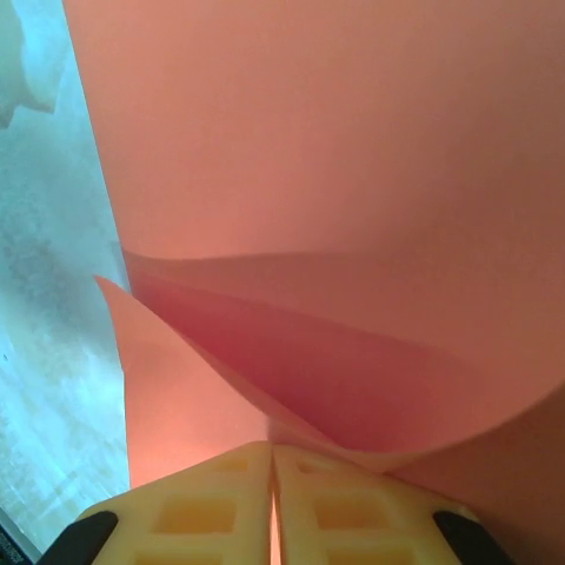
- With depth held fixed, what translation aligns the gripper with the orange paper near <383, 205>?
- right by 1.2 cm / up by 5.7 cm
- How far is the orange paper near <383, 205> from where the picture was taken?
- 5.7 cm
